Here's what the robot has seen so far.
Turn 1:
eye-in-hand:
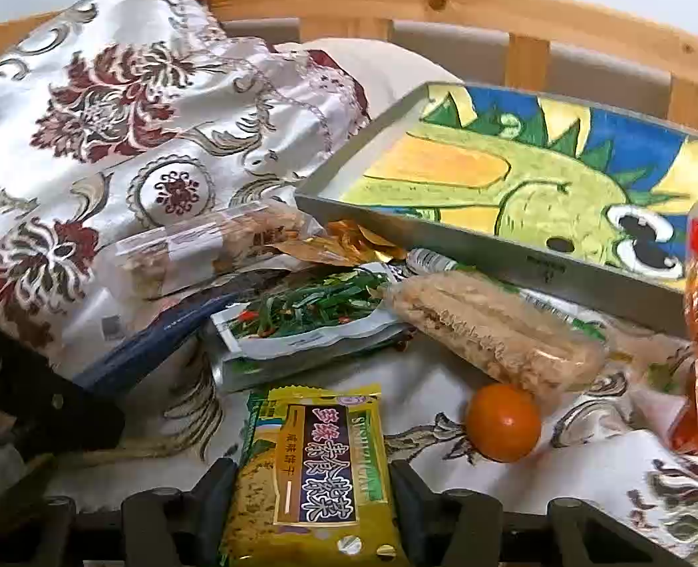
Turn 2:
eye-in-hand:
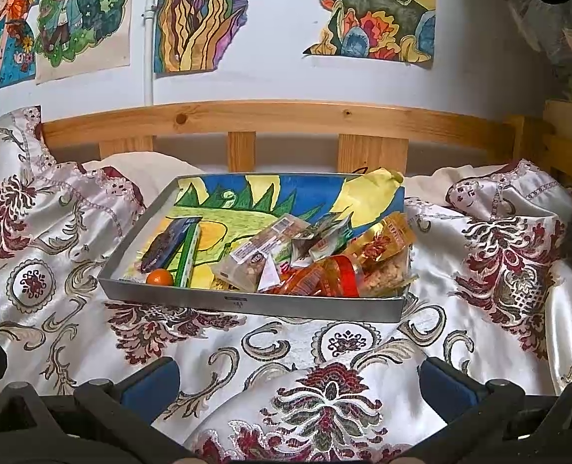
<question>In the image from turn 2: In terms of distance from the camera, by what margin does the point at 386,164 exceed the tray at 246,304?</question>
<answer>roughly 245 millimeters</answer>
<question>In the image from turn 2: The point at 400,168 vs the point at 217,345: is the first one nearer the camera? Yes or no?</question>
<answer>no</answer>
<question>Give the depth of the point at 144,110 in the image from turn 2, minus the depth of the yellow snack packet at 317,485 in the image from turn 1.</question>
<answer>496 millimeters</answer>
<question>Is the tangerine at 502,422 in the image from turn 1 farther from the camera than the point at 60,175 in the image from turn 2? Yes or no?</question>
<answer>no</answer>
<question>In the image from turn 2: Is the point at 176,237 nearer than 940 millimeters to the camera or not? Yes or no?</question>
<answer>yes</answer>
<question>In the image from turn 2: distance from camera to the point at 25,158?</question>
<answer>roughly 521 millimeters</answer>
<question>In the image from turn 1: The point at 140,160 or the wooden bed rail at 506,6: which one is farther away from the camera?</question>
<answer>the wooden bed rail at 506,6</answer>
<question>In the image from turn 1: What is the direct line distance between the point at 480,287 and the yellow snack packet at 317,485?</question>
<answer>roughly 153 millimeters</answer>
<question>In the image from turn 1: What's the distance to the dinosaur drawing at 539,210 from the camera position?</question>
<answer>roughly 355 millimeters</answer>
